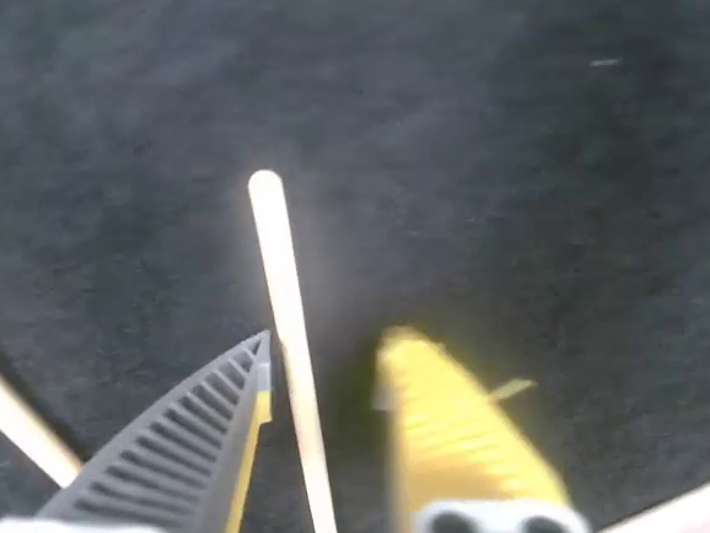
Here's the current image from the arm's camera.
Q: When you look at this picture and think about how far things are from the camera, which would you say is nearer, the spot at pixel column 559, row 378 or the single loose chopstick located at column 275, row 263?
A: The single loose chopstick located at column 275, row 263.
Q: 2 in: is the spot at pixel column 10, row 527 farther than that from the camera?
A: Yep.
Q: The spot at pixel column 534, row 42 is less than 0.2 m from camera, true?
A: Yep.
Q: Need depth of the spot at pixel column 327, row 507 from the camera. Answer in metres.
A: 0.166 m.
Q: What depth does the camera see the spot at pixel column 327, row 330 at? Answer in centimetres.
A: 13.2 cm.
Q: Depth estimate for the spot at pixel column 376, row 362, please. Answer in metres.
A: 0.138 m.
